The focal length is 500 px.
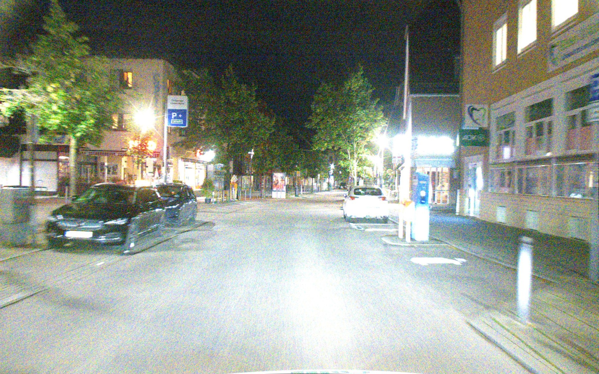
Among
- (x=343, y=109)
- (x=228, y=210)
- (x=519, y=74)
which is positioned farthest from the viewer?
(x=343, y=109)

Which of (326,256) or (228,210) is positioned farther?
(228,210)

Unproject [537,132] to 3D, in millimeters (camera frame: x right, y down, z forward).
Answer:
(7834, -1634, 16927)

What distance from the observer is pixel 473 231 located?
16.0 m

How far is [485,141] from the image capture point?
2111cm

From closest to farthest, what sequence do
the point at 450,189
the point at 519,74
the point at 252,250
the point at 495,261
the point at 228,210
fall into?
the point at 495,261
the point at 252,250
the point at 519,74
the point at 228,210
the point at 450,189

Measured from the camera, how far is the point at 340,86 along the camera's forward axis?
38.8 metres

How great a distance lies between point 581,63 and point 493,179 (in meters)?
7.69

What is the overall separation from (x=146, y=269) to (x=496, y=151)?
52.9 feet

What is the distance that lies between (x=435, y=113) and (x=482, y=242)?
1970 centimetres

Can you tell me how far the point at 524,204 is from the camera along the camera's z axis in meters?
17.5

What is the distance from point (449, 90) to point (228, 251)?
23093mm

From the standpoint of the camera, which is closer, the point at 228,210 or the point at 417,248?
the point at 417,248

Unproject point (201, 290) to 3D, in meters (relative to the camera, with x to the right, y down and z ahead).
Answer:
(-1.51, 1.49, 7.36)

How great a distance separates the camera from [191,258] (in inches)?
419

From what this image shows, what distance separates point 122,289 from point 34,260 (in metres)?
3.67

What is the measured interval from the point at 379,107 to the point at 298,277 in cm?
3292

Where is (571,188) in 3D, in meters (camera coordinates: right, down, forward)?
(7.67, 0.13, 14.47)

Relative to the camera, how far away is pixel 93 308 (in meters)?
6.28

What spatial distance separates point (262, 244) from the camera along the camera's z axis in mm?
12825

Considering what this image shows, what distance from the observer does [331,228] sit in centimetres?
1746

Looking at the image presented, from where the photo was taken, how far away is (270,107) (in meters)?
52.5

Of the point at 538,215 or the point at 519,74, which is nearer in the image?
the point at 538,215
